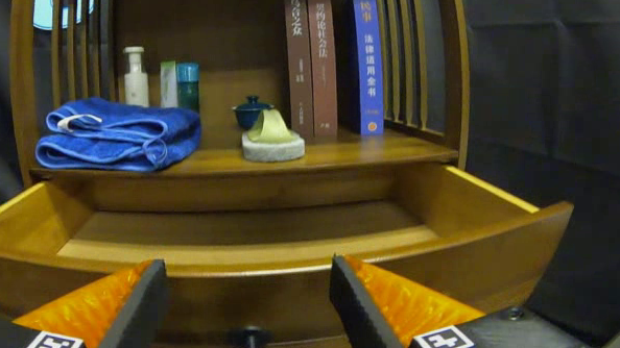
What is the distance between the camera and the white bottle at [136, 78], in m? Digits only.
0.508

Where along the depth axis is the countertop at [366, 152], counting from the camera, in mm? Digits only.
423

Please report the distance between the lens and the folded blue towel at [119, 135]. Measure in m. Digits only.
0.333

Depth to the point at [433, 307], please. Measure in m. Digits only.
0.103

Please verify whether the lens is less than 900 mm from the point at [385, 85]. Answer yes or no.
yes

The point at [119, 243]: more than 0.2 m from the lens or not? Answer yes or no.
yes

